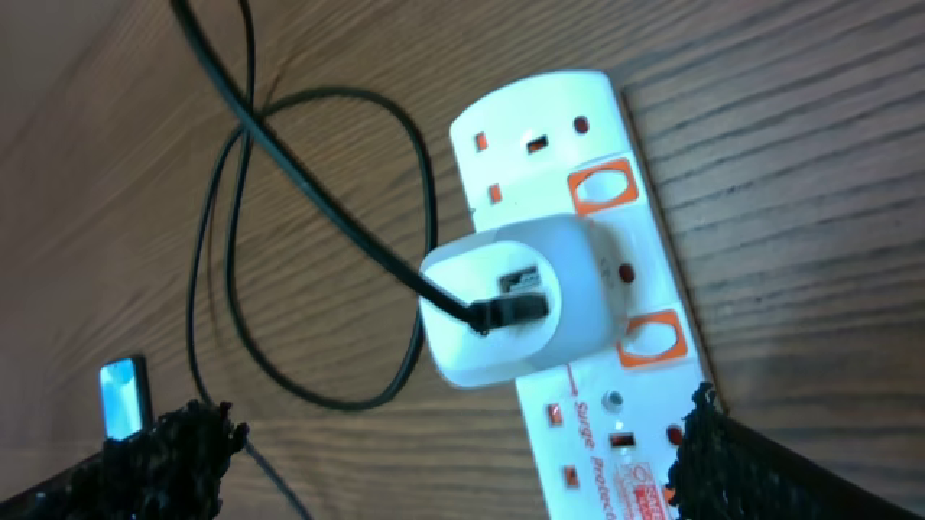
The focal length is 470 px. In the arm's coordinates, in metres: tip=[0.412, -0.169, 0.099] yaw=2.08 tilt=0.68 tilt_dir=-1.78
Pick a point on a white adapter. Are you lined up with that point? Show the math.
White adapter: at (544, 254)
Spot straight below the gripper: (554, 372)
Error right in the picture ≈ -0.001 m
Error up in the picture ≈ 0.035 m
Picture right, in the arm's axes = (cos(yaw), sin(yaw)) = (cos(2.08), sin(2.08)) = (-0.487, 0.873)
Picture up, in the arm's axes = (-sin(yaw), cos(yaw)) = (-0.873, -0.487)
Move = error right · picture right + error up · picture up = -0.001 · (-0.487, 0.873) + 0.035 · (-0.873, -0.487) = (-0.030, -0.018) m
Goal = tip + move = (0.412, -0.169) + (-0.030, -0.018) = (0.382, -0.187) m
Distance to move = √((-0.030)² + (-0.018)²) = 0.035 m
Lined up (within 0.02 m)? 0.035 ≥ 0.02, so no
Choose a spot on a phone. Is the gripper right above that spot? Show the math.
Phone: at (123, 376)
Spot straight below the gripper: (554, 372)
Error right in the picture ≈ -0.406 m
Error up in the picture ≈ -0.071 m
Picture right, in the arm's axes = (cos(yaw), sin(yaw)) = (cos(2.08), sin(2.08)) = (-0.487, 0.873)
Picture up, in the arm's axes = (-sin(yaw), cos(yaw)) = (-0.873, -0.487)
Move = error right · picture right + error up · picture up = -0.406 · (-0.487, 0.873) + (-0.071) · (-0.873, -0.487) = (0.260, -0.320) m
Goal = tip + move = (0.412, -0.169) + (0.260, -0.320) = (0.672, -0.489) m
Distance to move = √(0.260² + (-0.320)²) = 0.412 m
Lined up (within 0.02 m)? 0.412 ≥ 0.02, so no
